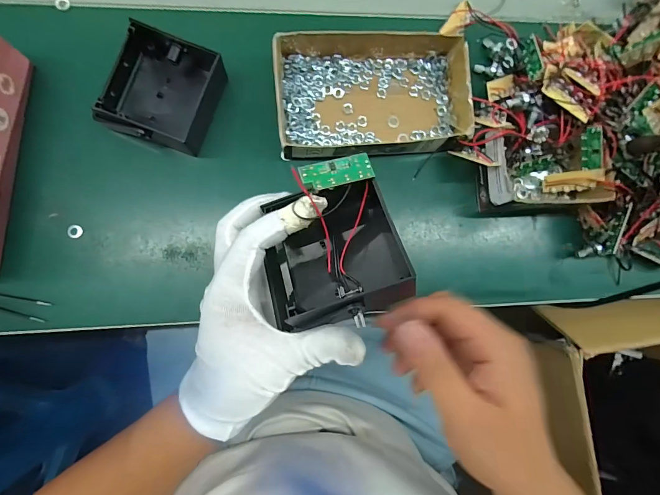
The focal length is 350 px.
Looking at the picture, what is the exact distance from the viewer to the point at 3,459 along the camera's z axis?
624 mm

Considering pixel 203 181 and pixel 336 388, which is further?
pixel 336 388

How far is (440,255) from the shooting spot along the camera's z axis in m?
0.35

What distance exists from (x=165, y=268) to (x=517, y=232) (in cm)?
34.7

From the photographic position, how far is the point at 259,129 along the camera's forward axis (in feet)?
1.13

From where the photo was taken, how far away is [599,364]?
628 millimetres

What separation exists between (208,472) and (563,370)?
356 millimetres

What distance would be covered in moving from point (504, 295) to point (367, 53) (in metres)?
0.28

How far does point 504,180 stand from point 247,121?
24.8 cm

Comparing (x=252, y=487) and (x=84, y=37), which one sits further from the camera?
(x=84, y=37)

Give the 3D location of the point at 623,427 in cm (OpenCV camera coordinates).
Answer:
(50.0, 30.7, 59.1)

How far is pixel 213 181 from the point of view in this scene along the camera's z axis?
0.33m

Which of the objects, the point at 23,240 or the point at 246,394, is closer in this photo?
the point at 246,394

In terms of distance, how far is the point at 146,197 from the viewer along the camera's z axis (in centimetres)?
32.3

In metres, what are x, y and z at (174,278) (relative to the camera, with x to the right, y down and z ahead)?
(-0.144, 0.029, 0.321)

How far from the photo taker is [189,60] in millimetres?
345

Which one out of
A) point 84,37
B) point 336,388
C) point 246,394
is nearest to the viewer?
point 246,394

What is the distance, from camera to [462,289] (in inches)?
13.79

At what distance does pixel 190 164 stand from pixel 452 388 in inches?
11.44

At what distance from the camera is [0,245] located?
0.979 ft

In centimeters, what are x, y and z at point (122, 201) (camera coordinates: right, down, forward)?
(-19.2, -4.2, 32.0)

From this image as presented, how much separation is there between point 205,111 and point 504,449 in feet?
1.09

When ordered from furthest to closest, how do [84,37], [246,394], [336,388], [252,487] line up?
[336,388] → [84,37] → [252,487] → [246,394]
